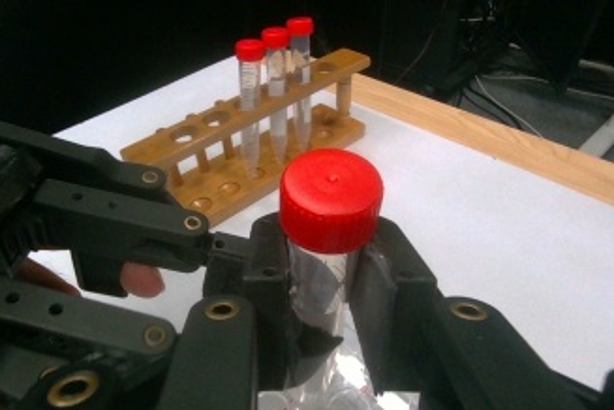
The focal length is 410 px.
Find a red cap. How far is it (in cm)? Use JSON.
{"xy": [333, 185], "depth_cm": 6.7}
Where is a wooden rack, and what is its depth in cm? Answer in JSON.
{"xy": [213, 189], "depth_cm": 36.8}
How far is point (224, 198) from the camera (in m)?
0.36
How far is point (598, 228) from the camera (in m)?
0.32
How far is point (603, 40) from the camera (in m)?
1.73
